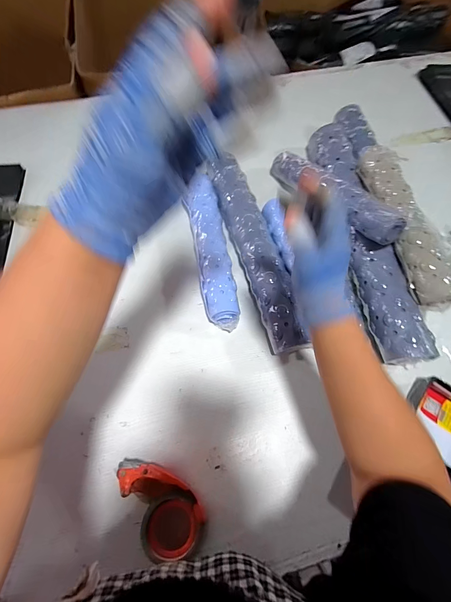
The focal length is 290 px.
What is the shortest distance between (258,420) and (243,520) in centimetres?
15.4

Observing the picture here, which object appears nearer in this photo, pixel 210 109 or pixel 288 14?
pixel 210 109

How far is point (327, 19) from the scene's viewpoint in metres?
1.252

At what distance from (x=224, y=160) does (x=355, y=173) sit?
304mm

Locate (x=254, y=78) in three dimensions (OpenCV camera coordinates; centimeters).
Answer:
(1.8, -13.9, 18.3)

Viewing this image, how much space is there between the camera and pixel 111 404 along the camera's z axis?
539 mm

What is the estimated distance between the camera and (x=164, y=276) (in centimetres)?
63.6

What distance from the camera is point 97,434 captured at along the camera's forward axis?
20.36 inches

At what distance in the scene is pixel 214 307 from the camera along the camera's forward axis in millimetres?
564

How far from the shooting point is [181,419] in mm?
538

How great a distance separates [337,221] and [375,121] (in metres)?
0.803

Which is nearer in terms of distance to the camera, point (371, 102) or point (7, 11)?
point (371, 102)

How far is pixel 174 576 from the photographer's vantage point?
0.238 m

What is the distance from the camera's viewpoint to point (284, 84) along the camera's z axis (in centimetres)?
91.6

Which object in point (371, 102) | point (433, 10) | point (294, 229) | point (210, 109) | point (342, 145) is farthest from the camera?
point (433, 10)

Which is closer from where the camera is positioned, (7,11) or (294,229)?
(294,229)

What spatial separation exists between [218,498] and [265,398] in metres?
0.182

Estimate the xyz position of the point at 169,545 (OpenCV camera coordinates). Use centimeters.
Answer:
(-8.6, 37.6, 44.9)

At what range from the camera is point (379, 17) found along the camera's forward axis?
1.181 m

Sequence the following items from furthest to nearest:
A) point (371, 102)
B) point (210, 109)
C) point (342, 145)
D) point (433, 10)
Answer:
1. point (433, 10)
2. point (371, 102)
3. point (342, 145)
4. point (210, 109)

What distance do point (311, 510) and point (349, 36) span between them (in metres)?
1.710

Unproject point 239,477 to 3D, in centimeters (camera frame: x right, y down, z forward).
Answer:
(2.4, 30.1, 50.0)

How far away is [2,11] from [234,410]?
2.083 m
